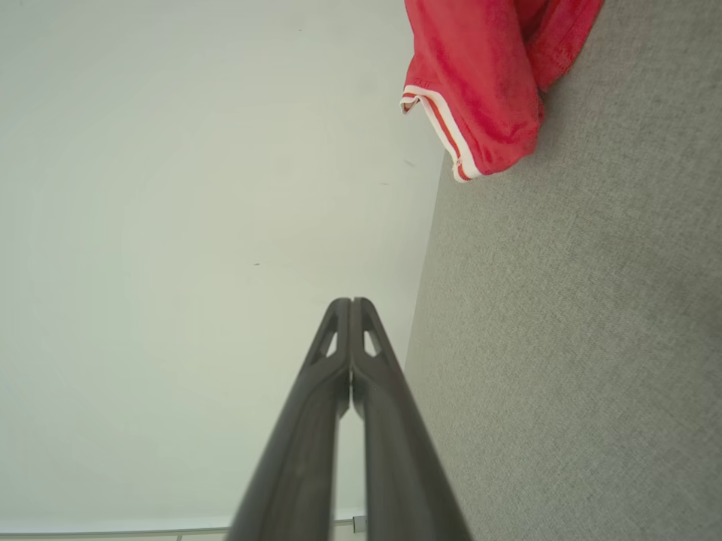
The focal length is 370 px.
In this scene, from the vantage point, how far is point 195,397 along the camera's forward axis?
717 mm

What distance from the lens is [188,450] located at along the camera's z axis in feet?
2.58

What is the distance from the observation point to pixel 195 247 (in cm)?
57.5

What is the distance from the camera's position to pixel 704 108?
112 mm

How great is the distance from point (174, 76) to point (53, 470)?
2.895ft

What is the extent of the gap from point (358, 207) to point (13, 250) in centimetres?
53.6

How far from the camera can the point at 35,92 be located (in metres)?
0.45

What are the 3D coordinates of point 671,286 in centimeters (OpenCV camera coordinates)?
(10.7, 0.6, 12.5)

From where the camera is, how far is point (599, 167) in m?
0.16

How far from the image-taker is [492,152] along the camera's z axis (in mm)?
183

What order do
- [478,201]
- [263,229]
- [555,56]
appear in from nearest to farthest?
[555,56], [478,201], [263,229]

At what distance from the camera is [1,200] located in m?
0.52

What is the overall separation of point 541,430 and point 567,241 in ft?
0.33

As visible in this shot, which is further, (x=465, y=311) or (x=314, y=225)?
(x=314, y=225)

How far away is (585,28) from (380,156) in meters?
0.39

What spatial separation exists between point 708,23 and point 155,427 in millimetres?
922

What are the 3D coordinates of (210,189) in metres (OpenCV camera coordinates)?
(-0.220, -0.118, 0.539)

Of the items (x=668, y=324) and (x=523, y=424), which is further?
(x=523, y=424)

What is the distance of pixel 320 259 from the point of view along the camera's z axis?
602mm

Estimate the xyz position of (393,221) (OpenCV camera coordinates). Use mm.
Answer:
(50, -77, 582)

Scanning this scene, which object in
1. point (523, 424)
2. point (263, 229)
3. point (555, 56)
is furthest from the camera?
point (263, 229)

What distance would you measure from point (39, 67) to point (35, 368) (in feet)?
1.71

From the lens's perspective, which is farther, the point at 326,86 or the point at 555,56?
the point at 326,86
